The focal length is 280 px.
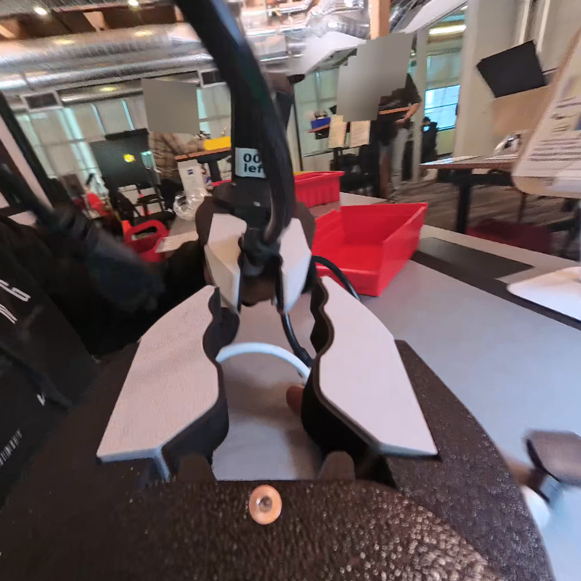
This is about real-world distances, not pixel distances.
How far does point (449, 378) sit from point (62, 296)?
0.51 meters

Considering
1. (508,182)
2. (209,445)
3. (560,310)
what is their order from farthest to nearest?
(508,182) → (560,310) → (209,445)

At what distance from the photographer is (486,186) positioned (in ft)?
15.02

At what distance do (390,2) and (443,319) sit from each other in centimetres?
538.5

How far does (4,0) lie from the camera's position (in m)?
2.53

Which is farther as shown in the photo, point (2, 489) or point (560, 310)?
point (560, 310)

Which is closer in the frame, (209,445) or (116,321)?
(209,445)

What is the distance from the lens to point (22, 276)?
1.061 feet

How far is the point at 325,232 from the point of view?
28.21 inches

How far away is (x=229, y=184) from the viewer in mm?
256

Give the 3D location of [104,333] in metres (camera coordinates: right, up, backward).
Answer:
(-0.293, -0.068, -0.421)

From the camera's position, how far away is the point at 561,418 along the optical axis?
273 millimetres

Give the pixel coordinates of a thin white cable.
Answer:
(264,349)

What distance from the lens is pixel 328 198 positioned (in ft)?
3.63

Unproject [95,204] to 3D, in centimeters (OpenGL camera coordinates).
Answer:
(-286.0, 124.3, -397.7)

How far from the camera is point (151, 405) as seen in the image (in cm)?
6.6

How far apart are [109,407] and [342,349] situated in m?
0.06

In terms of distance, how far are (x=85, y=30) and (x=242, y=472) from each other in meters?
6.22
